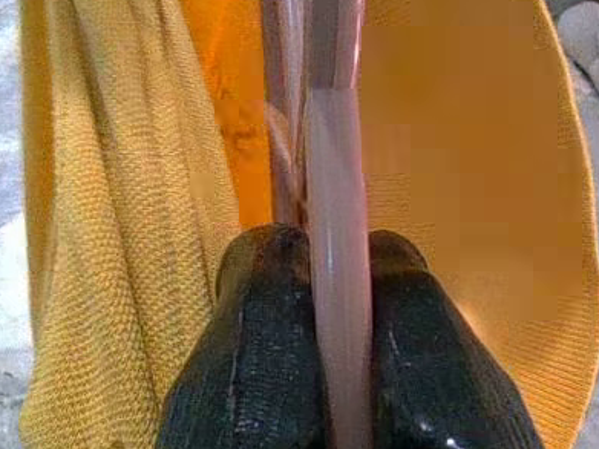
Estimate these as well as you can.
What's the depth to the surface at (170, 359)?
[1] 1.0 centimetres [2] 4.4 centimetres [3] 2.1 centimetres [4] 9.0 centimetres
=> [4]
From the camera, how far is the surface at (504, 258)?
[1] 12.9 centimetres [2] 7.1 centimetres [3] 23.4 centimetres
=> [1]
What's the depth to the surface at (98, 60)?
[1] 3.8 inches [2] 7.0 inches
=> [1]
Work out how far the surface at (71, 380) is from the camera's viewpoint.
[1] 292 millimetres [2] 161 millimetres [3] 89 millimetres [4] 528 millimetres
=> [3]
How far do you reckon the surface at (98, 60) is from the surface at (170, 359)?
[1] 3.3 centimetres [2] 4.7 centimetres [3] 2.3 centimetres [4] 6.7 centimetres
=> [2]
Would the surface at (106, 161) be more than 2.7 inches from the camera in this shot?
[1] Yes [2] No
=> [1]
